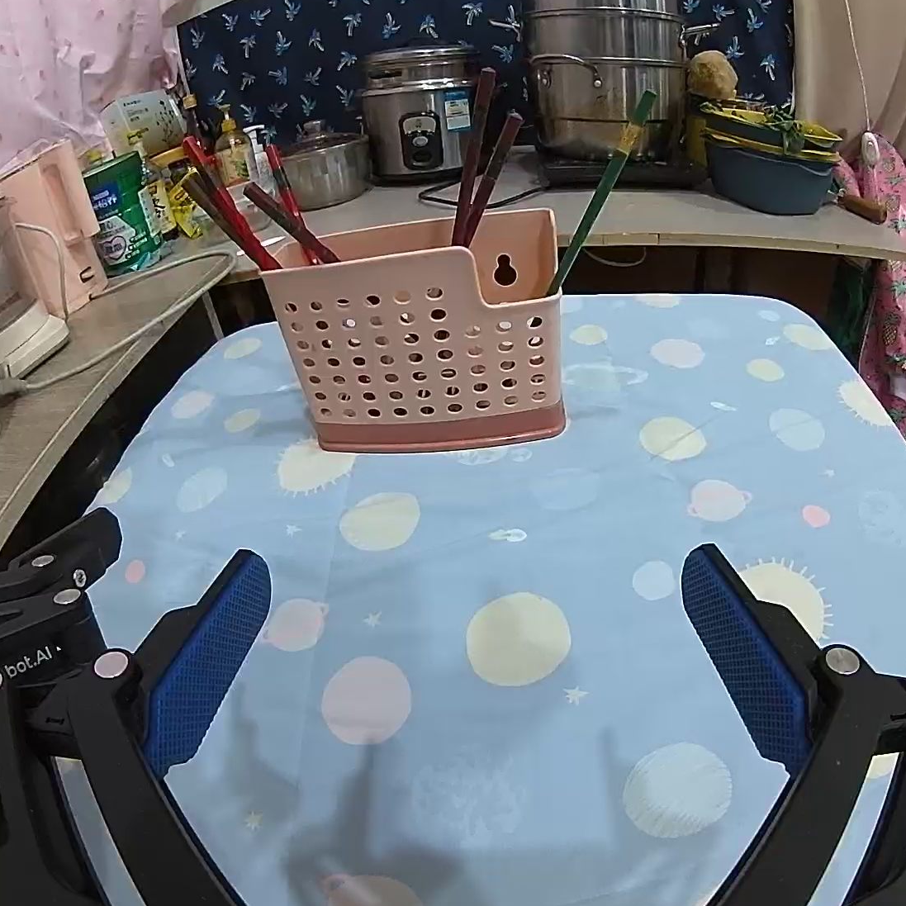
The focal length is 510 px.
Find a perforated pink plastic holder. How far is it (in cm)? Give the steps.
Position in the image: (429, 354)
Opposite edges: (289, 350), (559, 322)
Apparent size = sqrt((559 - 289)**2 + (350 - 322)**2) = 271 px
Real size ~ 17.7 cm
Distance from the camera = focal length * real size / apparent size = 510 * 17.7 / 271 = 33.3 cm
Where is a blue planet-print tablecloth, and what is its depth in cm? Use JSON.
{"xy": [557, 519], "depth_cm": 29.8}
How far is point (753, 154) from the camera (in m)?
0.60
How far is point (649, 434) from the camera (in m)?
0.35
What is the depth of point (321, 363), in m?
0.33
